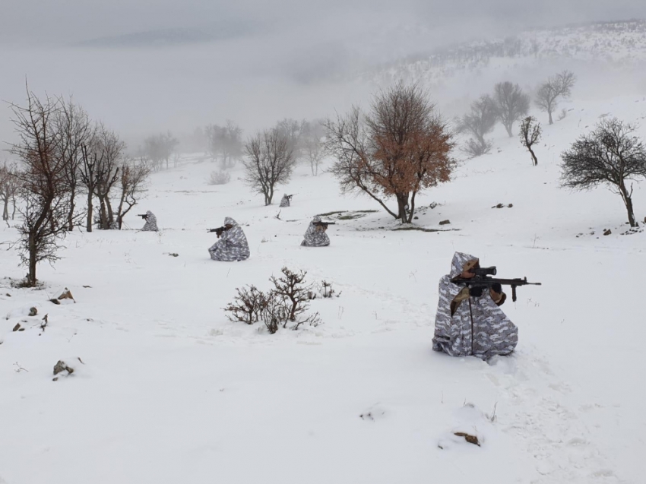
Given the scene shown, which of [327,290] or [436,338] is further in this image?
[327,290]

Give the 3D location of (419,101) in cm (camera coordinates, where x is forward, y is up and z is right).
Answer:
(2253, 933, 643)

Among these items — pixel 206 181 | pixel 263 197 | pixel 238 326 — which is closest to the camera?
pixel 238 326

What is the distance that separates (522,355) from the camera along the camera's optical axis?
4414mm

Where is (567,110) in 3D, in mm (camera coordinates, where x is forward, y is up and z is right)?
(56062, 21717, 40358)

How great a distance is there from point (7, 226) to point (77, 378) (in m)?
27.9

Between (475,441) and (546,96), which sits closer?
(475,441)

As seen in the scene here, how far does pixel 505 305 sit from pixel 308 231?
965cm

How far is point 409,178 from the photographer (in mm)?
19891

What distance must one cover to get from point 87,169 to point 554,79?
7277 centimetres

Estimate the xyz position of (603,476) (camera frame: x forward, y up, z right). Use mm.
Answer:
(2551, -1765, 2110)

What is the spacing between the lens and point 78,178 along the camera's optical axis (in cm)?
2294

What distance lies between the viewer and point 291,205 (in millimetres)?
33531

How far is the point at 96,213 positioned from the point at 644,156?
35.0 metres

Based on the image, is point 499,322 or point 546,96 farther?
point 546,96

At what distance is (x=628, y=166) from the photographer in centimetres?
1441

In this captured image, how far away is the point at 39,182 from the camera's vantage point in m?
6.73

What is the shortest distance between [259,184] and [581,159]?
31.5m

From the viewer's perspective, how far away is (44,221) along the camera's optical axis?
7.95 metres

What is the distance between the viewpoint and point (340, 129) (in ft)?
74.5

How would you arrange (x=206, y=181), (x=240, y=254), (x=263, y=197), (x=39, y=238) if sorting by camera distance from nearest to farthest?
1. (x=39, y=238)
2. (x=240, y=254)
3. (x=263, y=197)
4. (x=206, y=181)

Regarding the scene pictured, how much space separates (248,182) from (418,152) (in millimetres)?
41087

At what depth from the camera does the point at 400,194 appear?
21734 mm
